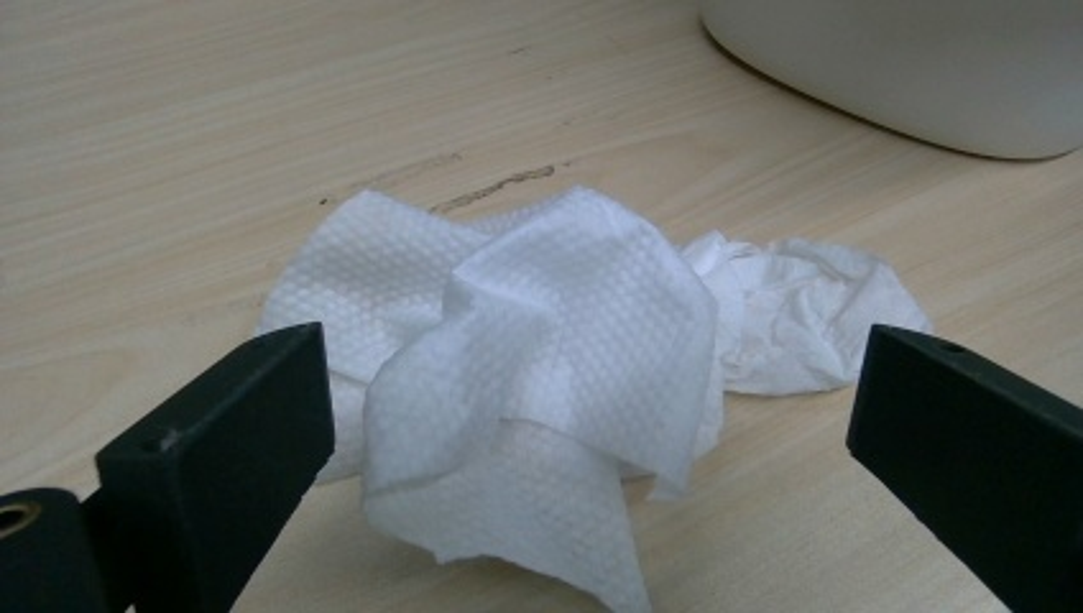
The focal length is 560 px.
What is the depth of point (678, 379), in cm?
13.3
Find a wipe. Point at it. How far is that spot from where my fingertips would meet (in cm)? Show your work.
Where the fingertips would meet: at (588, 343), depth ≈ 11.4 cm
Wipe: at (542, 338), depth ≈ 14.4 cm
Forward = object depth - fingertip depth = 14.4 - 11.4 = 3.0 cm
Right of the fingertips ≈ -0.9 cm
Down from the fingertips ≈ 0.1 cm
Total distance = √(forward² + right² + down²) = √(3.0² + (-0.9)² + 0.1²) = 3.1 cm
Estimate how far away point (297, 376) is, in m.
0.080
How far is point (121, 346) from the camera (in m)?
0.176
